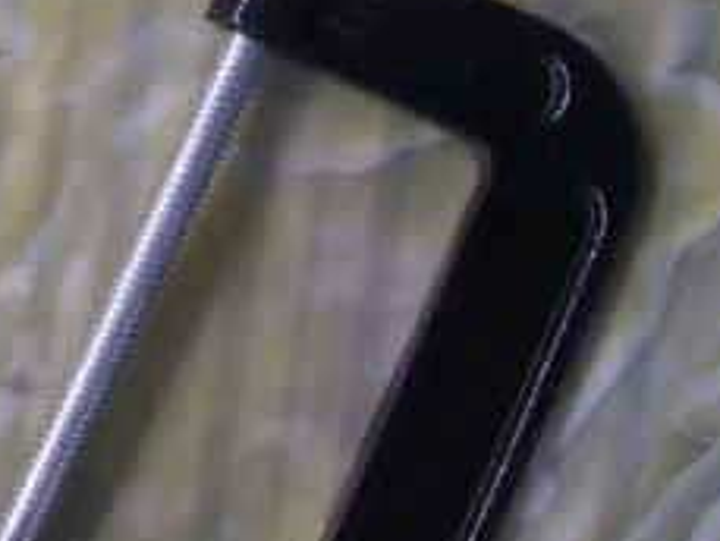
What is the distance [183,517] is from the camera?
1.379ft

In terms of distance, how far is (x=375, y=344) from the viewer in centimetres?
42.3

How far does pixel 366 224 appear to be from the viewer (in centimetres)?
42.3

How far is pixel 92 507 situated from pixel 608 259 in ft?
0.555

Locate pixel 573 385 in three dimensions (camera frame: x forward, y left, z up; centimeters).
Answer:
(42.3, -6.4, -3.4)

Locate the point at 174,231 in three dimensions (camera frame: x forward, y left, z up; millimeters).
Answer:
(405, 53, 11)

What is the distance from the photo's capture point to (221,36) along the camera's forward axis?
42.2 cm

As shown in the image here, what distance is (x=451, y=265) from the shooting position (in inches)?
16.39

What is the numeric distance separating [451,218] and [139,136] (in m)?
0.095

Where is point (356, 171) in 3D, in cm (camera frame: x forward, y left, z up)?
(42.3, 0.1, 2.9)

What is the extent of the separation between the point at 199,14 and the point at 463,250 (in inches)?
4.10

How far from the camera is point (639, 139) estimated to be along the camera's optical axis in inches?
16.71

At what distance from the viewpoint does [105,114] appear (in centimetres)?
42.1

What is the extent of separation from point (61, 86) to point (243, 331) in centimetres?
9.0

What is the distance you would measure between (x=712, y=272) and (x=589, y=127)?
0.058m

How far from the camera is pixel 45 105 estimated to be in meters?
0.420

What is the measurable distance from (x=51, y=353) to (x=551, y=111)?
0.163 meters

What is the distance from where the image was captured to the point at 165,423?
421 millimetres
